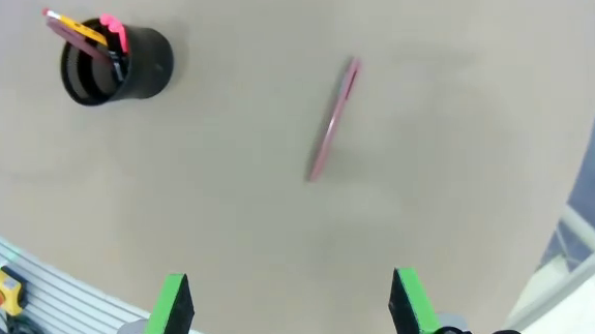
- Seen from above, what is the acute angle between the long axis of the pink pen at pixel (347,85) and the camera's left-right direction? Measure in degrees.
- 71 deg
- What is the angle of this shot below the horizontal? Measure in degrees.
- 77 deg
